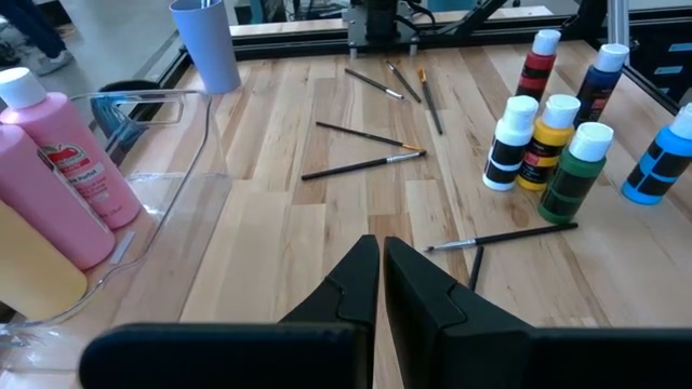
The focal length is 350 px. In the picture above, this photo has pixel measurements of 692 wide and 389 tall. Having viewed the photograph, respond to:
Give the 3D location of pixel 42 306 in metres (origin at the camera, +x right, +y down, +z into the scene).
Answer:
(-0.252, 0.090, 0.285)

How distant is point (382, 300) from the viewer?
0.294m

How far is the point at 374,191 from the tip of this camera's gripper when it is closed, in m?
0.281

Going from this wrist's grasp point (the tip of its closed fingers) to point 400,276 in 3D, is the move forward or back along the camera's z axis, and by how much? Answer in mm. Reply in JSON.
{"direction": "back", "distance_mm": 30}

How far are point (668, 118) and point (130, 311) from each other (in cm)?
65.1

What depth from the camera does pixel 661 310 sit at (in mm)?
274

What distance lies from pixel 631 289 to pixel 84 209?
0.481 metres

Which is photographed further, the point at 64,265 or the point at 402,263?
the point at 64,265

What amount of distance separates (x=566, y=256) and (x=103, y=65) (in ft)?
11.649

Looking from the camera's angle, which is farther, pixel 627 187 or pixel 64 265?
pixel 627 187

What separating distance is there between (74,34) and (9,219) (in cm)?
423.8

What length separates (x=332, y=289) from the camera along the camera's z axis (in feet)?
0.233

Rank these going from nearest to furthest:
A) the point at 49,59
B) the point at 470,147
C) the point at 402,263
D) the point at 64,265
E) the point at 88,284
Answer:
the point at 402,263 → the point at 64,265 → the point at 88,284 → the point at 470,147 → the point at 49,59

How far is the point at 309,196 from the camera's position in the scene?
39.1 centimetres

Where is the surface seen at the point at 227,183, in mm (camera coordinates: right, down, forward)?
(-143, -17, 414)

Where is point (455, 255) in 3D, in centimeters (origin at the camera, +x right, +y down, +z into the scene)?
(9.9, 5.4, 32.3)

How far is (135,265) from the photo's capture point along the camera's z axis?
336 millimetres

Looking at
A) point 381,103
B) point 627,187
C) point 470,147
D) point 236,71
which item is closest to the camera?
point 627,187

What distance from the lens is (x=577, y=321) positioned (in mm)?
273

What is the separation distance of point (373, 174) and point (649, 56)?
60.9 cm

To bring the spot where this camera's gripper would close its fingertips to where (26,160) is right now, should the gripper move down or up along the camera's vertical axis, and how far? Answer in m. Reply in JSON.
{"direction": "up", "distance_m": 0.047}

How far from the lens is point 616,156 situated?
0.404 metres

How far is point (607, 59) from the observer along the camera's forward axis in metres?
0.384

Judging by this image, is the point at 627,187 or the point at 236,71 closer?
the point at 627,187

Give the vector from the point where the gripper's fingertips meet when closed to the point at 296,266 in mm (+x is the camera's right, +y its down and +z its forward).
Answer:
(-58, 45, 217)

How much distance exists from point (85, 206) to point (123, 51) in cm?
344.2

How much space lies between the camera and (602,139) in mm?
276
